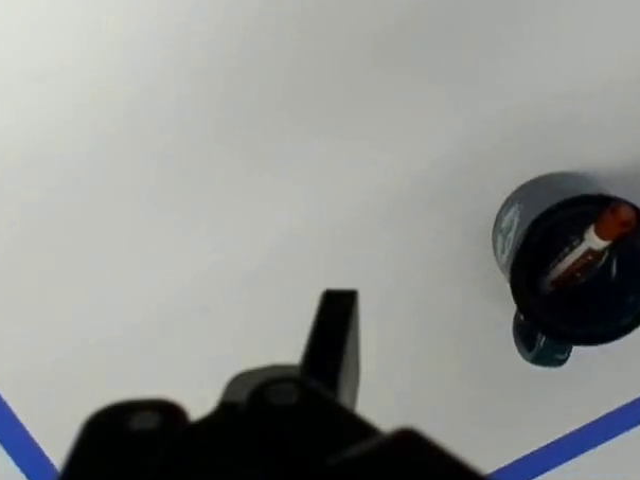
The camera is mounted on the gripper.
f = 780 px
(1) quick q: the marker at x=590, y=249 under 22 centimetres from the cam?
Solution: no
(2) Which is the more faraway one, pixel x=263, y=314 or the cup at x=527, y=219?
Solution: pixel x=263, y=314
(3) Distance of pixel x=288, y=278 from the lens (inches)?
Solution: 22.9 inches
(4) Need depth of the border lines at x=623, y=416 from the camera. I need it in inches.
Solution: 24.0 inches
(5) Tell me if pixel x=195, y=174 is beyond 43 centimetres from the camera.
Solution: yes
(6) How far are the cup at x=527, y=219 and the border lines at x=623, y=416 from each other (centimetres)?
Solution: 22.8 centimetres
